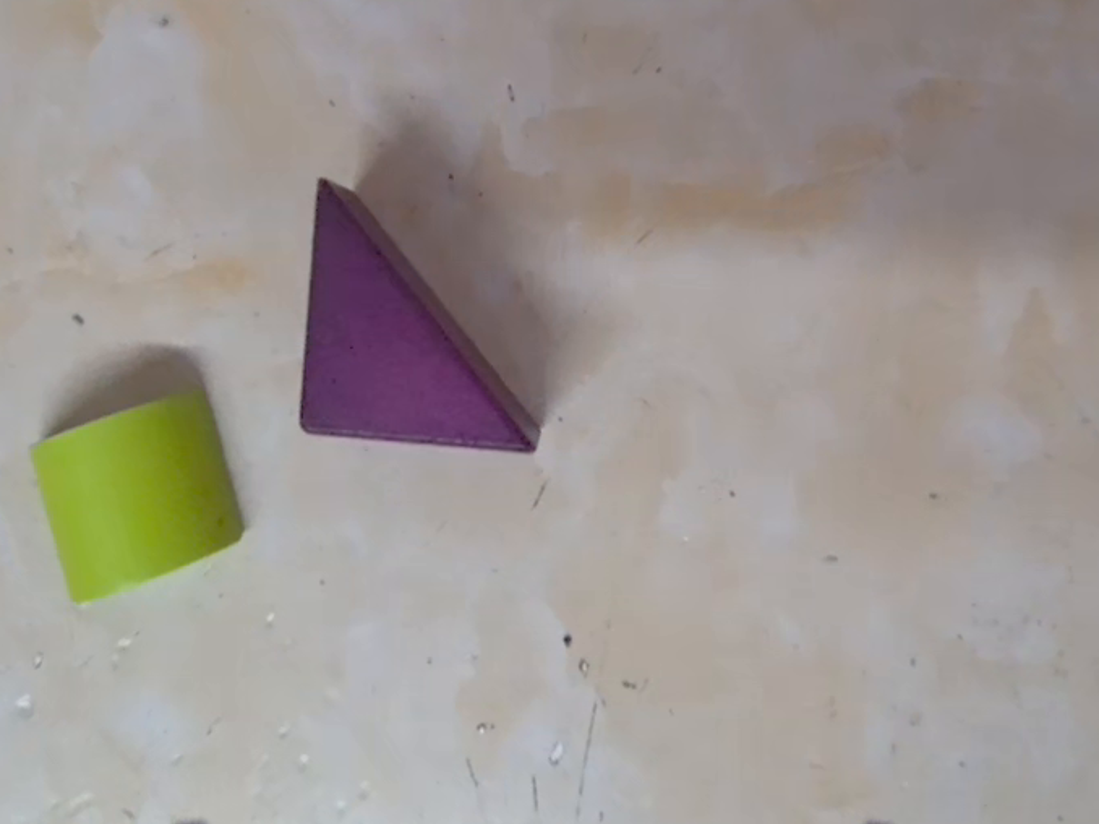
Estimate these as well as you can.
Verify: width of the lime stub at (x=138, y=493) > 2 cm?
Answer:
Yep.
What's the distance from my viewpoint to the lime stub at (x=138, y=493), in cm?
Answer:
20.9 cm or so.
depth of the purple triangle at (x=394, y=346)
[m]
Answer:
0.194 m or so.
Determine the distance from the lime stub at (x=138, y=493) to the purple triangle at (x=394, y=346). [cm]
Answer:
Roughly 5.9 cm.
